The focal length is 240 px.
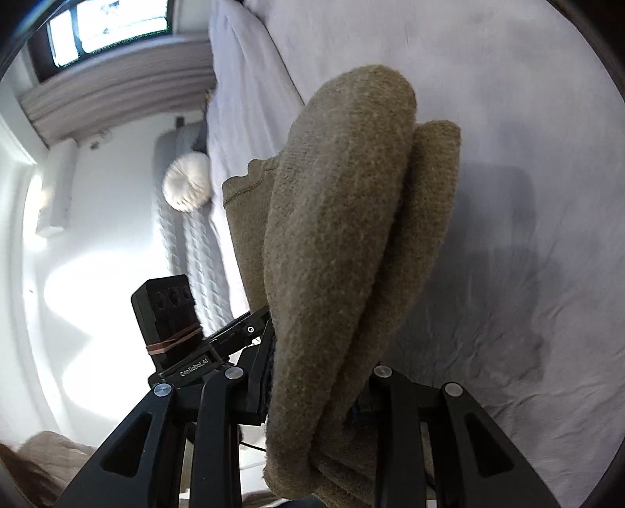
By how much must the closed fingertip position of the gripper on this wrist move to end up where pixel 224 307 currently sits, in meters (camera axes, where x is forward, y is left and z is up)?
(1.332, 0.529, -0.231)

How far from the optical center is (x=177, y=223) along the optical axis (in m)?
1.451

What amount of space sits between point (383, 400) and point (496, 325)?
75 mm

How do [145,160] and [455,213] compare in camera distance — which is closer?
[455,213]

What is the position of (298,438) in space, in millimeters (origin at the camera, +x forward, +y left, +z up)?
(65, 3, -57)

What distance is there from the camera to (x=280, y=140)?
309 mm

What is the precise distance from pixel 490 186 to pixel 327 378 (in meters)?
0.111

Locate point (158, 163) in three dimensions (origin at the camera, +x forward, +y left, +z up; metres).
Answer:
(1.467, 1.142, 0.787)

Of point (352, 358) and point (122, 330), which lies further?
point (122, 330)

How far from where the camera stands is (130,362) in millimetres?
1337

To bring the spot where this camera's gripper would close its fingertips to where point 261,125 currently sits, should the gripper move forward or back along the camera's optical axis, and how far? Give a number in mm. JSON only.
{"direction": "forward", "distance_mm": 246}

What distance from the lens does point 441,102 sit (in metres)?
0.094

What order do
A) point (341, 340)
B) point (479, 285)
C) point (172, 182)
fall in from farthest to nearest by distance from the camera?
point (172, 182) → point (479, 285) → point (341, 340)

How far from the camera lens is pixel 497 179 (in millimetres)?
81

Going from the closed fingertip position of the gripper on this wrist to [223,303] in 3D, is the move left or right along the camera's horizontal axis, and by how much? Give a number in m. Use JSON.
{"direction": "left", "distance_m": 0.537}

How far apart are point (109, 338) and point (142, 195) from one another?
1.161 m

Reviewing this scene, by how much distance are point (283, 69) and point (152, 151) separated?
6.587ft

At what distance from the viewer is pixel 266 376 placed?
3.20 inches

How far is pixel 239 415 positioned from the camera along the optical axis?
0.065m

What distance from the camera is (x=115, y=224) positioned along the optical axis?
143.1 centimetres

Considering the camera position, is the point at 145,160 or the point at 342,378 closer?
the point at 342,378

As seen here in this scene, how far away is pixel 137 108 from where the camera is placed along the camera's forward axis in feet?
4.712

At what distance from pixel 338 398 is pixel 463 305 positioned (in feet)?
0.303

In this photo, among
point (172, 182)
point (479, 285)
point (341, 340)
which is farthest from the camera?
point (172, 182)

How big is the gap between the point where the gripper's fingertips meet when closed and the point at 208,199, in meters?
1.551

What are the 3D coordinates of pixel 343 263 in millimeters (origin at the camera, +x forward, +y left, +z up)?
(57, -9, 1)

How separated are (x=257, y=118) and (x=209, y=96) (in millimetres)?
1991
